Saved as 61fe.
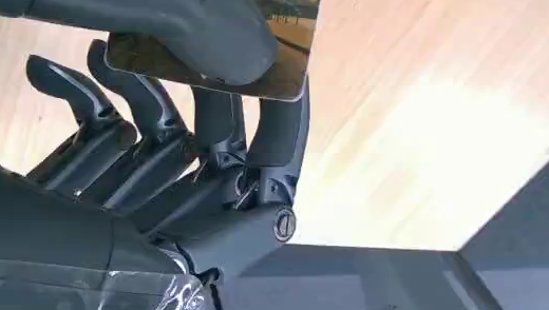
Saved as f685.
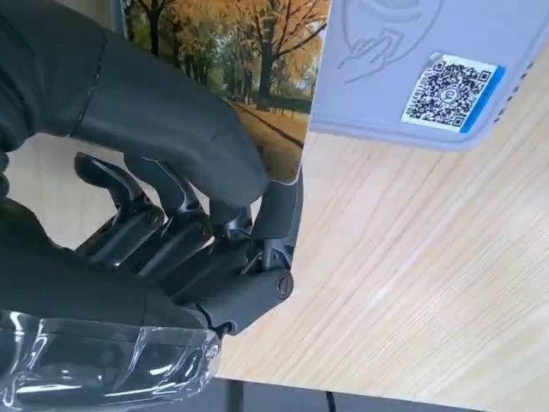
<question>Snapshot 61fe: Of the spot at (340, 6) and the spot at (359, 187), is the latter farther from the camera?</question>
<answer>yes</answer>
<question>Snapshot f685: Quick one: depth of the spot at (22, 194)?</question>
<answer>15.3 cm</answer>
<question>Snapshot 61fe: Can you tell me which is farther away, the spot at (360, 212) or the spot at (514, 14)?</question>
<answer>the spot at (360, 212)</answer>
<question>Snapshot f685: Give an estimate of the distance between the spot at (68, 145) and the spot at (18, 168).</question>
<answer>2.4 cm</answer>
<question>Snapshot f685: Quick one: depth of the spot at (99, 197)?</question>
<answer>16.0 cm</answer>
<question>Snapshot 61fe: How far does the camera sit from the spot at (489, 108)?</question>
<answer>40.6 cm</answer>
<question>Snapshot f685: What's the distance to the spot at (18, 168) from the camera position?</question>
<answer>14.6 cm</answer>
